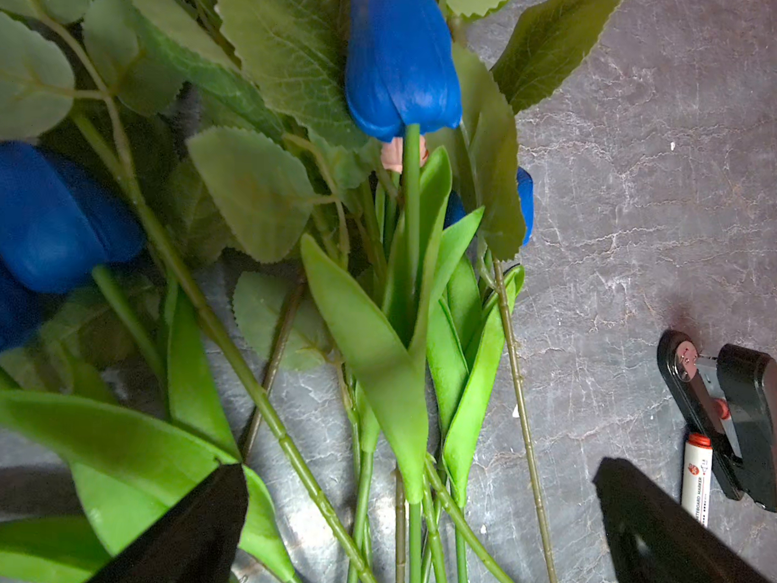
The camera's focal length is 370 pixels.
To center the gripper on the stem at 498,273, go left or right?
Right.
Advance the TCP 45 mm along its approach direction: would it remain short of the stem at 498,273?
Yep.
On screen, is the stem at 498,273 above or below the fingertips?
Above.
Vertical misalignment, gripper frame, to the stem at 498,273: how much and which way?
Up 2 mm.
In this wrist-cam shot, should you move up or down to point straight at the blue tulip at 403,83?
Up.
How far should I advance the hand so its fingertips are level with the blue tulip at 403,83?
Around 46 mm.
